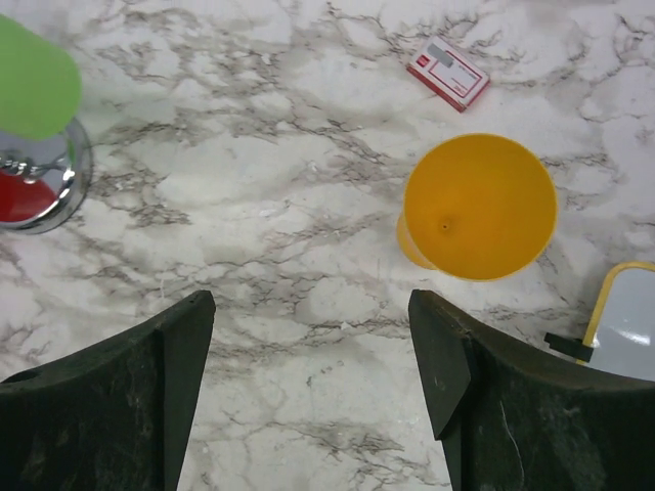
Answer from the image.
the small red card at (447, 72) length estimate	68 millimeters
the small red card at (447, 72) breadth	41 millimeters
